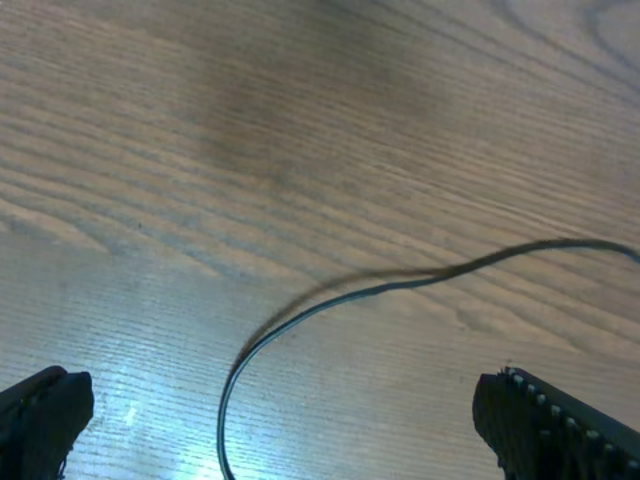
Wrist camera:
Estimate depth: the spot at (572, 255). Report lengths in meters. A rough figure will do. 0.34
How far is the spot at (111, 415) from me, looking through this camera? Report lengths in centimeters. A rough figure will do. 26
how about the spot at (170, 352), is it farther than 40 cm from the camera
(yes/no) no
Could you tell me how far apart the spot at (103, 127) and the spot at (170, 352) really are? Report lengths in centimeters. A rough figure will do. 15
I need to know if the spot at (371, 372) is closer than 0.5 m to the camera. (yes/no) yes
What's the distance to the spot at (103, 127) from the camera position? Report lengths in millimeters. 262
